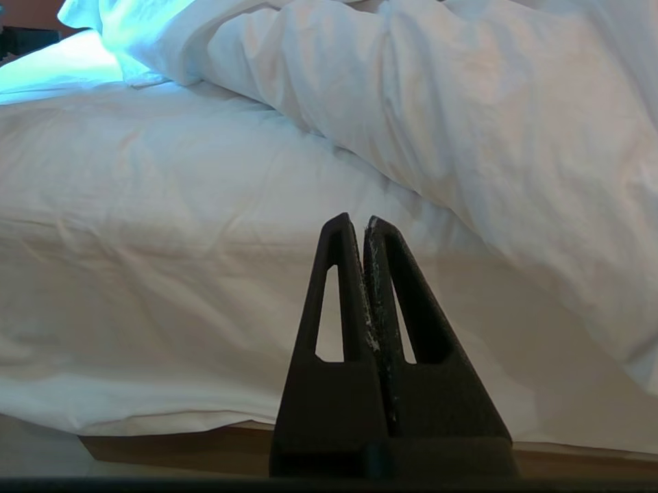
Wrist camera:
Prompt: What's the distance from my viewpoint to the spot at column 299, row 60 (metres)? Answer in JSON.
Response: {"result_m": 0.386}

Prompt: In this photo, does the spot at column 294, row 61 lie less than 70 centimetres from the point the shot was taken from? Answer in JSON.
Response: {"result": true}

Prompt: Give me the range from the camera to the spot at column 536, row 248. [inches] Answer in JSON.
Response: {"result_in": 11.0}

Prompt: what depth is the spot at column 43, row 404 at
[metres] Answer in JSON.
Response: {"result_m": 0.489}

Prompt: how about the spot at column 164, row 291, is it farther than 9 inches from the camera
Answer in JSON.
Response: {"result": true}

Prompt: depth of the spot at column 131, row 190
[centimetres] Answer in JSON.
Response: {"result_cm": 39.7}

